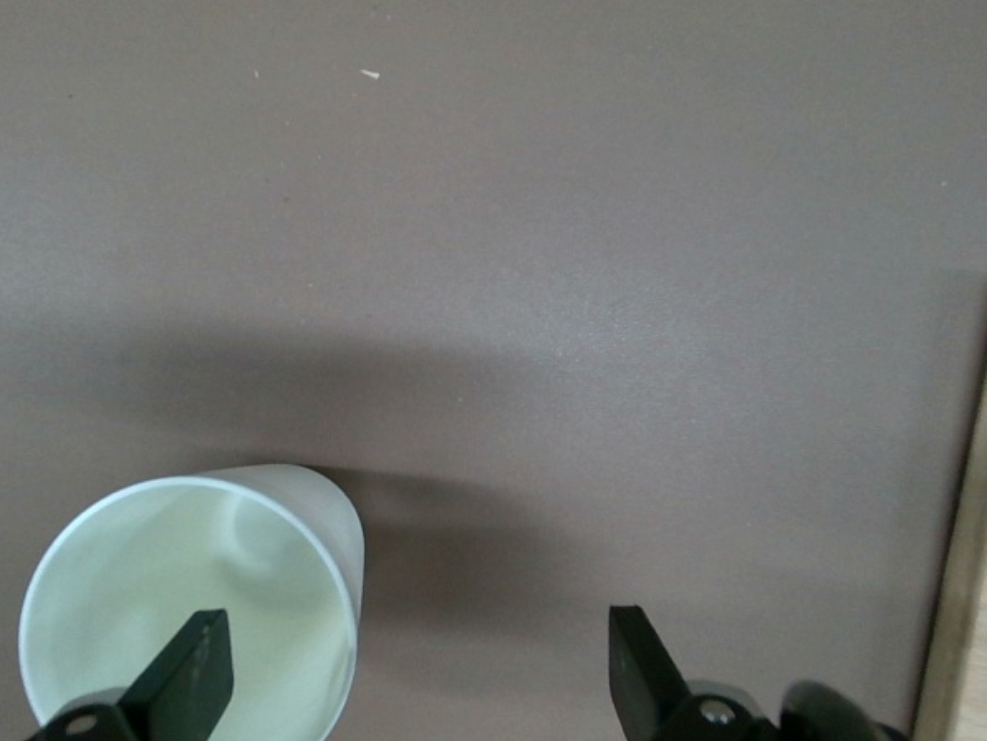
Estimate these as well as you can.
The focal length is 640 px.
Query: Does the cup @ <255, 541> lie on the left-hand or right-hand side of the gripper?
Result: Left
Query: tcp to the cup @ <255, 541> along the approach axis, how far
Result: 60 mm
